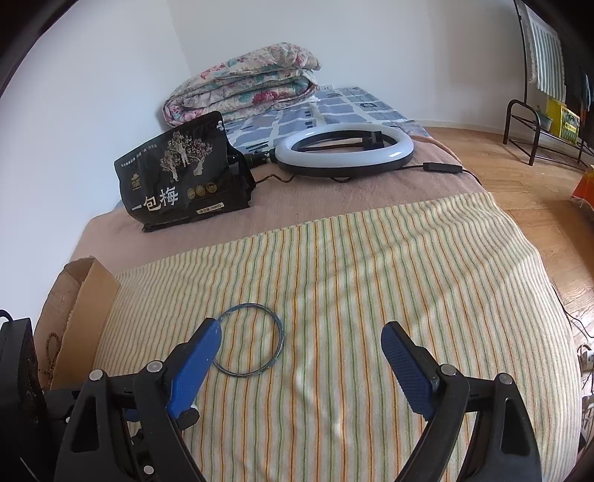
> Compare the folded quilt at <244, 85> with point <460, 260>: which one is closer to the camera?
point <460, 260>
> Compare point <249, 114> with point <289, 66>: which one is closer to the camera?
point <289, 66>
> Compare point <414, 403> with point <490, 302>: which one is closer to the camera?
point <414, 403>
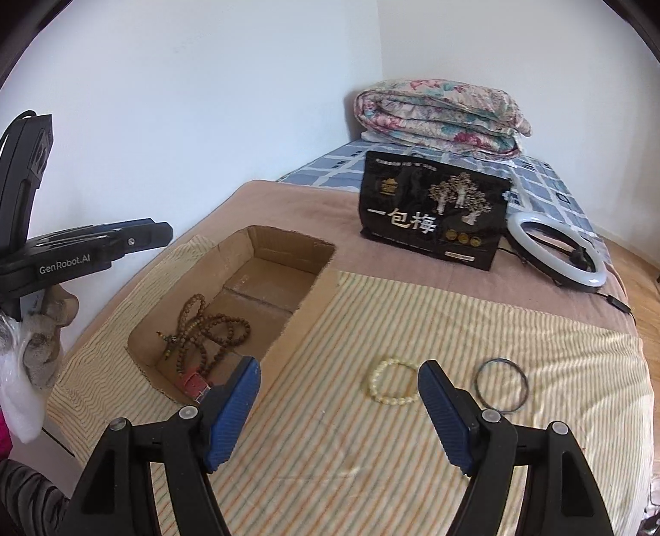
> Compare the black snack bag at <433, 214> with the open cardboard box at <322, 287>: which one is closer to the camera?
open cardboard box
> Compare point <299, 280> with point <222, 479>: which one is closer to the camera?
point <222, 479>
> Compare point <382, 71> with point <298, 446>: which one is closer to the camera?
point <298, 446>
